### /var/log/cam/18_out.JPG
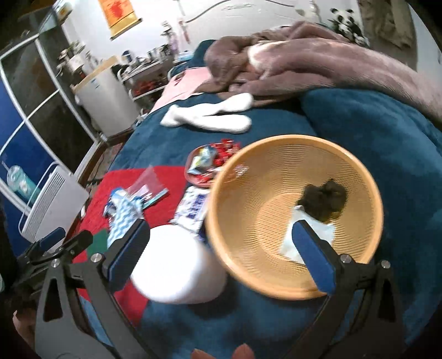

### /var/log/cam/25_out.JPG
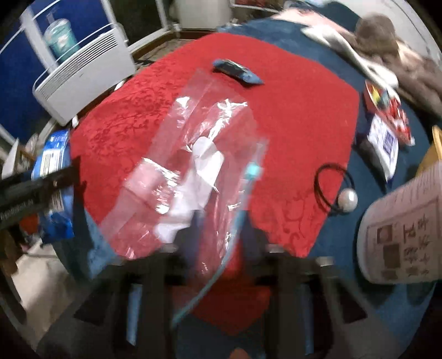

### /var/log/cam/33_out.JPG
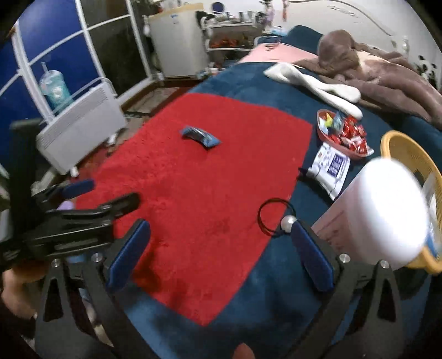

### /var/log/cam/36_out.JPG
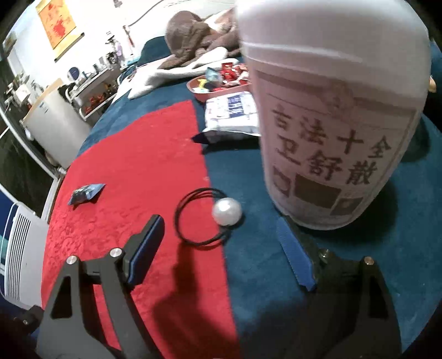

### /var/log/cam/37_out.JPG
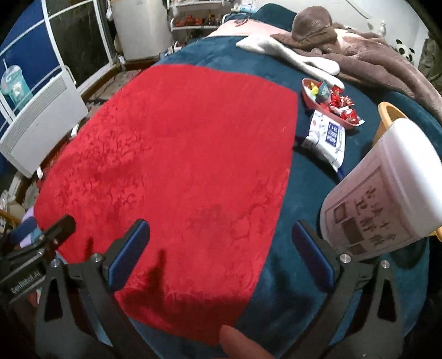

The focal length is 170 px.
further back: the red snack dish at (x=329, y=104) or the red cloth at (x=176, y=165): The red snack dish
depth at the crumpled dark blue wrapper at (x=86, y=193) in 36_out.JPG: 8 inches
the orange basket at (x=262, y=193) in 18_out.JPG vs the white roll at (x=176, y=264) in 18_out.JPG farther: The orange basket
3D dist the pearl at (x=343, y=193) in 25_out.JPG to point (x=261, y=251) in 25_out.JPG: 5 inches
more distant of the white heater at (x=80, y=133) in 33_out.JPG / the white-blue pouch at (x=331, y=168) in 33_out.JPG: The white heater
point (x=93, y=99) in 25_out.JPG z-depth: 37 inches
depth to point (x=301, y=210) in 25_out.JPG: 6 inches
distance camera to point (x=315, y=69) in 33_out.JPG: 23 inches
